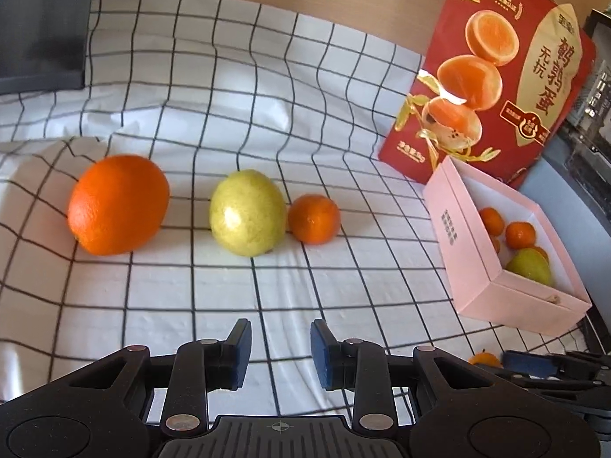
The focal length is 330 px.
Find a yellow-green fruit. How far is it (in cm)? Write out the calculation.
Pixel: (247, 206)
Opposite edges: (218, 185), (277, 243)
Size in pixels = √((277 - 218)² + (243 - 185)²) = 83 px
Actual size ≈ 6.1 cm
Depth = focal length · actual size / size in pixels = 330 · 6.1 / 83 = 24.3 cm
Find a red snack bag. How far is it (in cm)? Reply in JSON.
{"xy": [508, 61], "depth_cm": 28.9}
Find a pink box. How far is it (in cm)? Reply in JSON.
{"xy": [491, 293], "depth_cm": 25.5}
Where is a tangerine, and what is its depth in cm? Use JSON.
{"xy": [118, 204], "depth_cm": 19.5}
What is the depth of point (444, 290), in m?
0.300
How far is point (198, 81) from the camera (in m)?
0.319
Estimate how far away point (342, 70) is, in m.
0.390
